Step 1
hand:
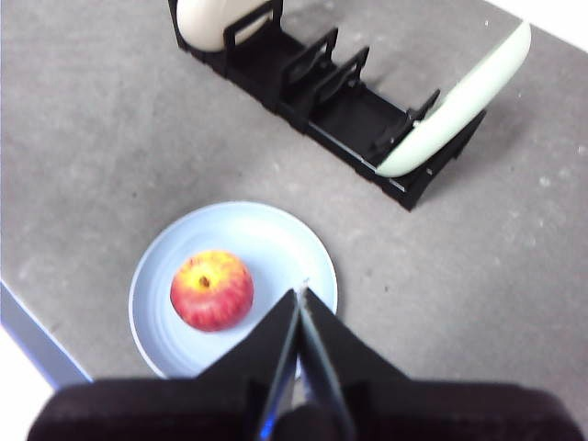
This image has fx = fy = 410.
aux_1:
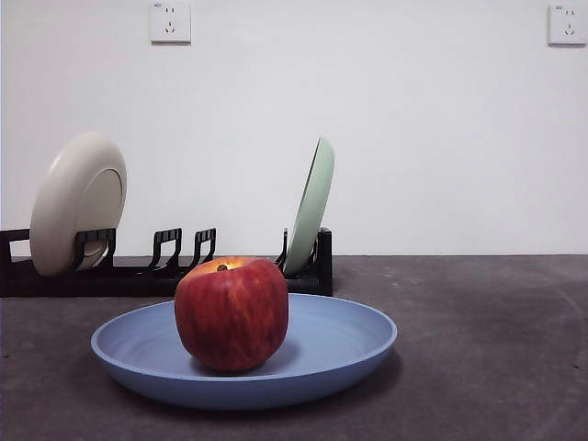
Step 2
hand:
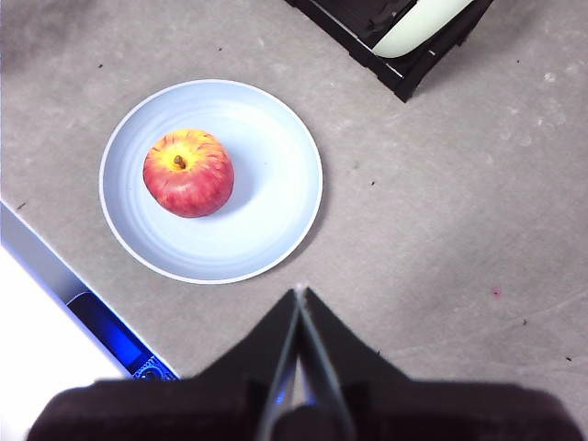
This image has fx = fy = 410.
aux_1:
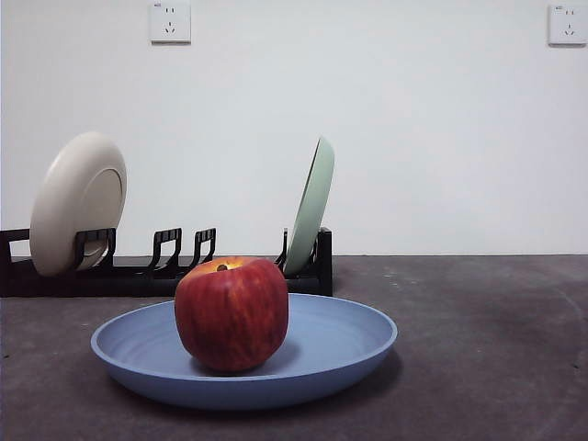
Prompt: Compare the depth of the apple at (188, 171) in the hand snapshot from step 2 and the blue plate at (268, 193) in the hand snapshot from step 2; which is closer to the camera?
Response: The apple is closer.

